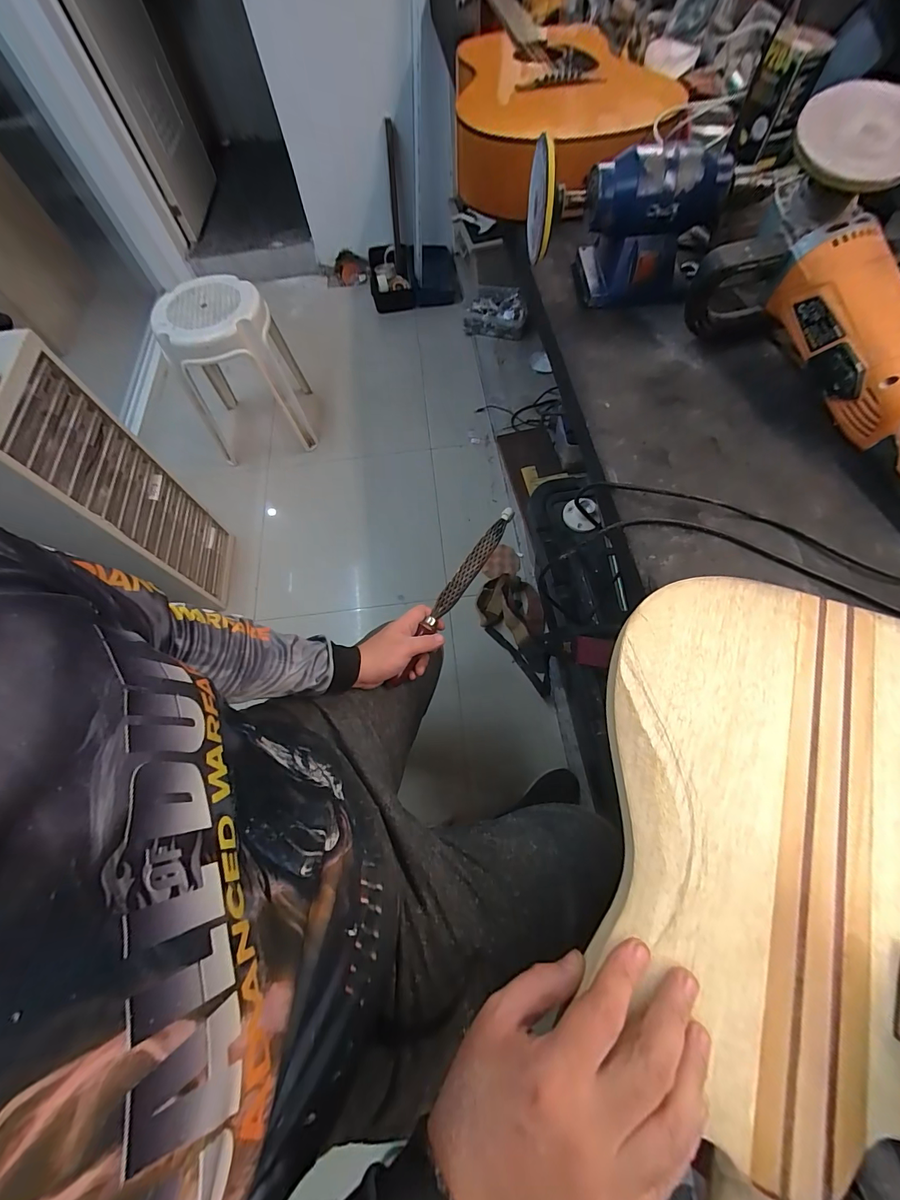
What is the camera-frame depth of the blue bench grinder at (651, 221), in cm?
57.0
